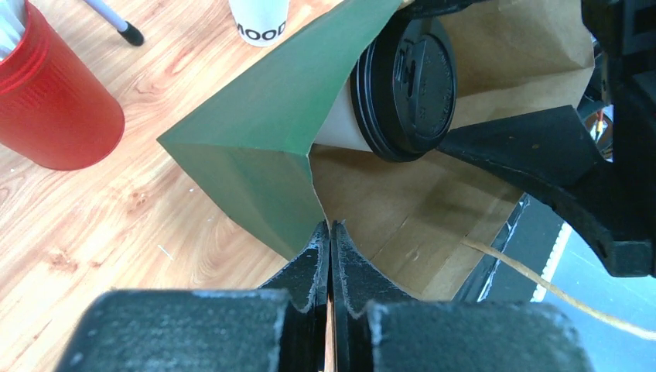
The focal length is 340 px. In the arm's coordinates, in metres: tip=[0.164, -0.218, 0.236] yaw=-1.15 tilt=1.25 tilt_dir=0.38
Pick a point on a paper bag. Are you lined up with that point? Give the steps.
Paper bag: at (411, 205)
Going straight down, the gripper lands at: (307, 277)
Offset right in the picture ≈ 0.060 m
Offset up in the picture ≈ 0.031 m
Picture right, in the arm's axes = (cos(yaw), sin(yaw)) = (cos(-1.15), sin(-1.15)) = (0.408, -0.913)
Picture up, in the arm's axes = (-sin(yaw), cos(yaw)) = (0.913, 0.408)
Move = offset right × picture right + offset up × picture up = 0.060 × (0.408, -0.913) + 0.031 × (0.913, 0.408) = (0.053, -0.042) m
Goal = tip + move = (0.164, -0.218) + (0.053, -0.042) = (0.217, -0.260) m
Length of the move = √(0.053² + (-0.042)²) = 0.068 m
Lined up (within 0.02 m)? 0.068 ≥ 0.02, so no
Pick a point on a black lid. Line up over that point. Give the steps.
Black lid: at (404, 71)
Going straight down, the gripper lands at: (307, 277)
Offset right in the picture ≈ 0.036 m
Offset up in the picture ≈ 0.080 m
Picture right, in the arm's axes = (cos(yaw), sin(yaw)) = (cos(-1.15), sin(-1.15)) = (0.408, -0.913)
Picture up, in the arm's axes = (-sin(yaw), cos(yaw)) = (0.913, 0.408)
Move = offset right × picture right + offset up × picture up = 0.036 × (0.408, -0.913) + 0.080 × (0.913, 0.408) = (0.088, 0.000) m
Goal = tip + move = (0.164, -0.218) + (0.088, 0.000) = (0.252, -0.218) m
Length of the move = √(0.088² + 0.000²) = 0.088 m
Lined up already (within 0.02 m)? 0.088 ≥ 0.02, so no
